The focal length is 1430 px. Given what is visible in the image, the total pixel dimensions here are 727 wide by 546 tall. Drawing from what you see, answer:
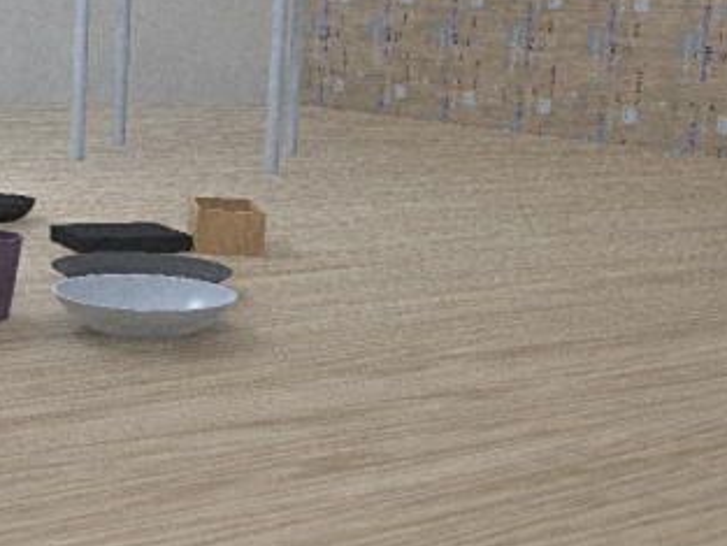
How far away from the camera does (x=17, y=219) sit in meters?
1.919

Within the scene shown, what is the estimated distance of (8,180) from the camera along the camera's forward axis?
7.798ft

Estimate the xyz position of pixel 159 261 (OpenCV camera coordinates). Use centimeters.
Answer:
(-22.9, -1.3, 159.2)

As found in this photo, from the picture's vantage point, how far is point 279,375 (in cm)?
119.5

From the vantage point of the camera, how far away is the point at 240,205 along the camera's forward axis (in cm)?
189.6

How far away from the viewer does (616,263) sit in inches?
75.85

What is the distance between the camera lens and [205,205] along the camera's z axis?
188.7cm

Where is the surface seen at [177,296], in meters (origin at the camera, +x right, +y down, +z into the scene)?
(-0.181, 0.023, 1.384)

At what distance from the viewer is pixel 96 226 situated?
1.790 metres

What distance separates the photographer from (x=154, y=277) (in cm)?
139.5

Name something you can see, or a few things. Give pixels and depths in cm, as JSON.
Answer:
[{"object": "bowl", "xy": [142, 296], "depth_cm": 138.4}]
